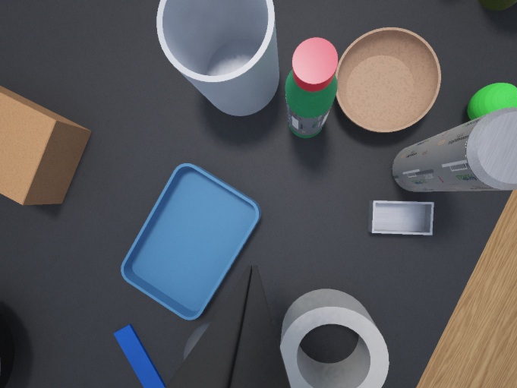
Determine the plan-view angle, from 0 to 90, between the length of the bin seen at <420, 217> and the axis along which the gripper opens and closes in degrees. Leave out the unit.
1
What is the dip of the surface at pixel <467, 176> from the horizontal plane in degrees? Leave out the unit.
90
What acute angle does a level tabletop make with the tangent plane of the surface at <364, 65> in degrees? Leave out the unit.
1
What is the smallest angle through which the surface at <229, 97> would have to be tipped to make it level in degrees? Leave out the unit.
88
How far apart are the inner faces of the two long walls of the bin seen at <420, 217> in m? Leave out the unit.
0.03
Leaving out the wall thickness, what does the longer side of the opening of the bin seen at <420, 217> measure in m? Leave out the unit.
0.06
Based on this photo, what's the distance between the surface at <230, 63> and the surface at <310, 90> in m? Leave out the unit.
0.17
